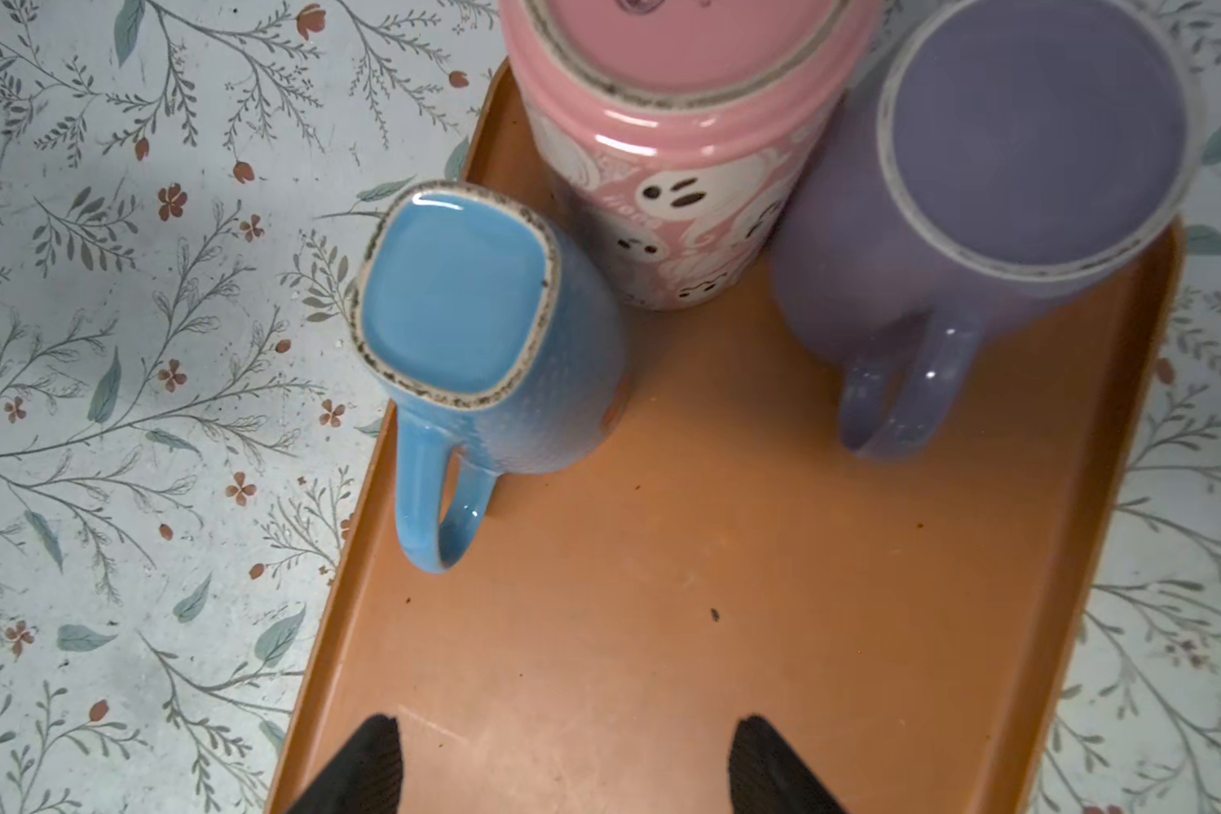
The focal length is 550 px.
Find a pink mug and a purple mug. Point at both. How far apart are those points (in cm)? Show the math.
Pink mug: at (685, 63), depth ≈ 11.7 cm
Purple mug: at (1005, 165), depth ≈ 13.6 cm
Gap in the image plane ≈ 8.4 cm
Depth gap = 13.6 − 11.7 = 1.9 cm
Straight-line distance = √(gap in the image plane² + depth gap²) = √(8.4² + 1.9²) = 8.6 cm
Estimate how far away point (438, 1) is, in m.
0.253
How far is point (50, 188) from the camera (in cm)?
27.5
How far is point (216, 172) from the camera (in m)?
0.263
